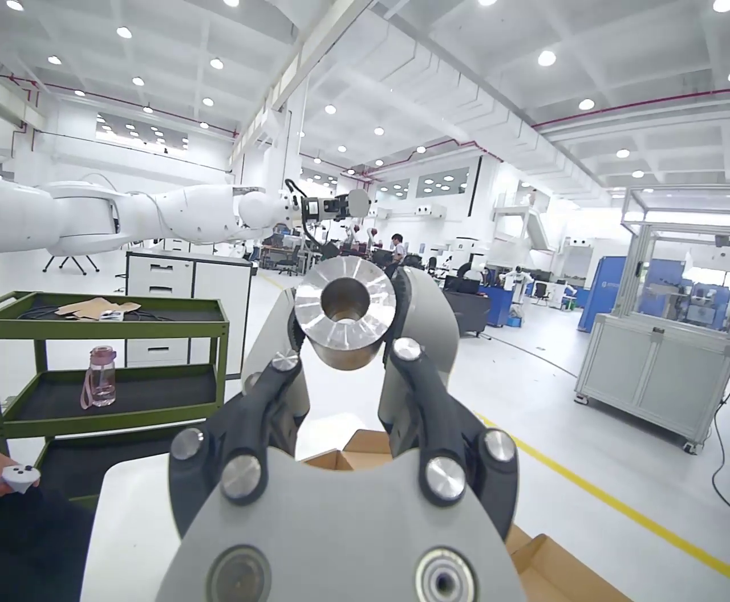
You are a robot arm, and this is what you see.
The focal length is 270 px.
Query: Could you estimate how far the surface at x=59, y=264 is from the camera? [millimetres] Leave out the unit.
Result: 3733
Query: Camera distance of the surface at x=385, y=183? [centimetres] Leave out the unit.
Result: 670.8
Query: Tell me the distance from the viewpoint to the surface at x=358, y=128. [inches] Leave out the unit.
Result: 220.0
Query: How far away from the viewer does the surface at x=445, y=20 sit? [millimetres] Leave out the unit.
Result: 2912
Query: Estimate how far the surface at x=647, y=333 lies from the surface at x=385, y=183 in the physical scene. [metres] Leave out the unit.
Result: 5.880
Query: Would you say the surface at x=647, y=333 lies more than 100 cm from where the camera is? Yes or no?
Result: Yes.
